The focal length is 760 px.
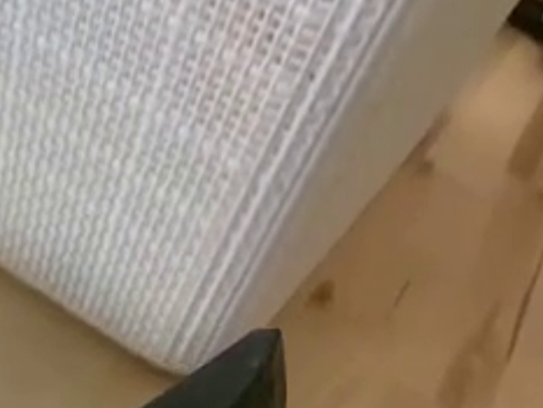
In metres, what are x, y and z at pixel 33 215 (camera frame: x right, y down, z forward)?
(-0.070, 0.004, 0.237)

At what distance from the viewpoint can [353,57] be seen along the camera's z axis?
175mm

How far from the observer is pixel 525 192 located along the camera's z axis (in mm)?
370

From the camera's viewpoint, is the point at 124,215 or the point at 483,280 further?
the point at 483,280

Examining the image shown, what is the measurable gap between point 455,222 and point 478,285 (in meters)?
0.037

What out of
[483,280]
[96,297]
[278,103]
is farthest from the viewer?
[483,280]

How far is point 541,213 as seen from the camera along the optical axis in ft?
1.182

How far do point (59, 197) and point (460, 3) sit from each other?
126 mm

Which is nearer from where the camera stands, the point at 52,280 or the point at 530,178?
the point at 52,280

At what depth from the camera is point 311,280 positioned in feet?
0.938

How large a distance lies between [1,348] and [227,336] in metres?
0.066

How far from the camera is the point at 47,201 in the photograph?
0.232 meters

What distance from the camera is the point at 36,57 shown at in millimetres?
210

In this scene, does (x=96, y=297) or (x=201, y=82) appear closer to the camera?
(x=201, y=82)

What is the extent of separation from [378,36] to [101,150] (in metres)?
0.086

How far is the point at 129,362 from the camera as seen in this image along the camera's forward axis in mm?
241

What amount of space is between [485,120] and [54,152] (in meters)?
0.267

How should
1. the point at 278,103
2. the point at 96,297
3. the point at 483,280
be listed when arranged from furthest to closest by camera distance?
1. the point at 483,280
2. the point at 96,297
3. the point at 278,103

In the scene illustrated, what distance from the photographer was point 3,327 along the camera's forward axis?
23.8 cm

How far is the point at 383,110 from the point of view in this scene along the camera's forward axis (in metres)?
0.206

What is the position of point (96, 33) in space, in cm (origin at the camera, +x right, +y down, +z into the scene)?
(-4.3, -4.3, 19.9)

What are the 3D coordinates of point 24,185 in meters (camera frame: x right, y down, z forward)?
(-0.072, -0.005, 0.233)

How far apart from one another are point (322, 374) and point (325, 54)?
0.122 m
